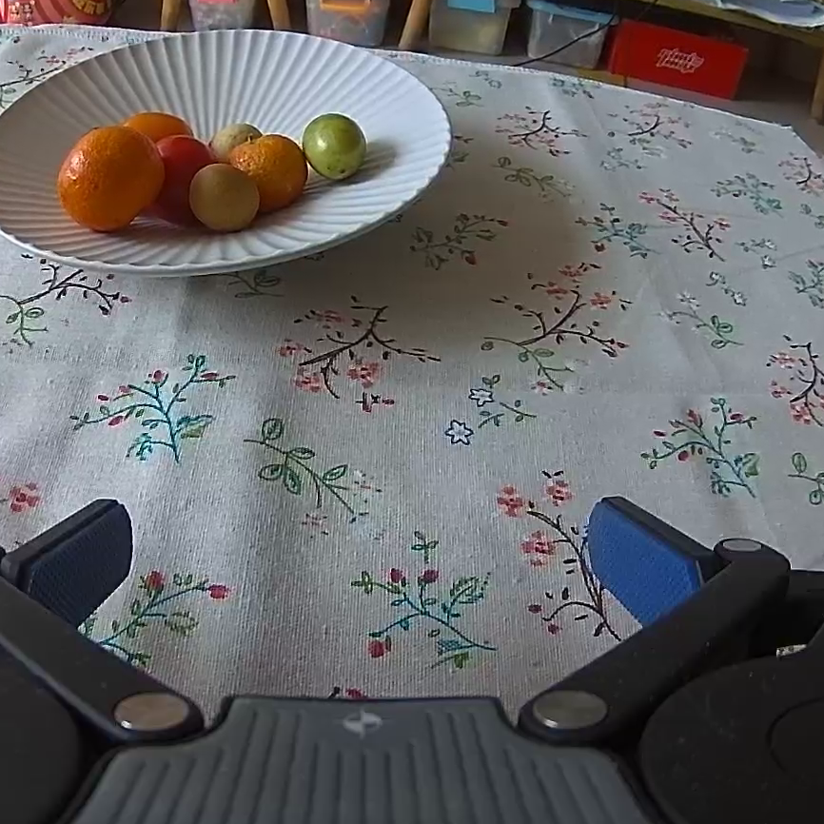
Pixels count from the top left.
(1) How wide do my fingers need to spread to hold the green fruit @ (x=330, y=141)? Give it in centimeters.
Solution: My estimate is 2.5 centimeters.
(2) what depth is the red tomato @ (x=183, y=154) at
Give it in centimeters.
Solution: Close to 27.5 centimeters.
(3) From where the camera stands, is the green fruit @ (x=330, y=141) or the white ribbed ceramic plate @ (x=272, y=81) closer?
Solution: Closer: the green fruit
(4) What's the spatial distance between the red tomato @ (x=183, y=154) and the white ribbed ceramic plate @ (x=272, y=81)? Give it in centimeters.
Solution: About 10.1 centimeters apart.
